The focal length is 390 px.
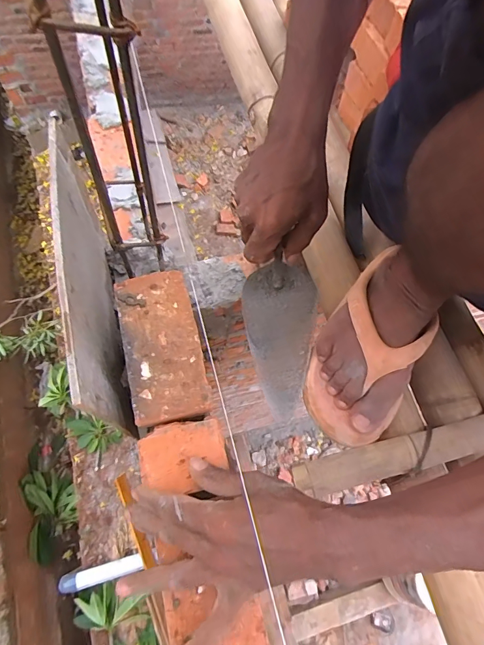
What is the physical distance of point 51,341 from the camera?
99.52 inches

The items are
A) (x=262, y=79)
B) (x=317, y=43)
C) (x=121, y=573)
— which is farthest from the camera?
(x=121, y=573)

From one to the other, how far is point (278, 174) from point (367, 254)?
0.224 metres

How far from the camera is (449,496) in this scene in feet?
0.889

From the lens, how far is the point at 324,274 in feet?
1.660

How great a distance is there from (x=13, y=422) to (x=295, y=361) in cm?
260.6

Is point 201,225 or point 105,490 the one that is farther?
point 201,225

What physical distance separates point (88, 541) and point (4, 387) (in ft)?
3.543

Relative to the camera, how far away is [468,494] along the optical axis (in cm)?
26.5

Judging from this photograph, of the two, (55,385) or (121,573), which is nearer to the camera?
(121,573)

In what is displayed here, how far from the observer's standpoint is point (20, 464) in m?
2.467

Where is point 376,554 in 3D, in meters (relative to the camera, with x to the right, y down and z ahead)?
(0.096, 0.166, 0.278)

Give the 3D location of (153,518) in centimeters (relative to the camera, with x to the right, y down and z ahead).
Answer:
(-7.4, 16.6, 32.7)

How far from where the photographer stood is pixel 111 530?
2304 mm

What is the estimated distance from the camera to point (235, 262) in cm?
60.5

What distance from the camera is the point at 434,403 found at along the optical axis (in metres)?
0.458

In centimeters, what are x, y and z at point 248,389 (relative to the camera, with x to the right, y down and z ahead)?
(1.9, 21.0, 120.8)

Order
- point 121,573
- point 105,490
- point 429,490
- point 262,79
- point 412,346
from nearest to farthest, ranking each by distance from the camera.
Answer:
point 429,490 < point 412,346 < point 262,79 < point 121,573 < point 105,490

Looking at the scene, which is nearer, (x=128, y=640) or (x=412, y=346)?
(x=412, y=346)

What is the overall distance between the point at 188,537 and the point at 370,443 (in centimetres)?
21.5

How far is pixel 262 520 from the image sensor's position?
0.977 feet

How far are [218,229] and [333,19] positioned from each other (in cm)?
246.5

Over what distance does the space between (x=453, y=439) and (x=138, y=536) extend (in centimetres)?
222.9
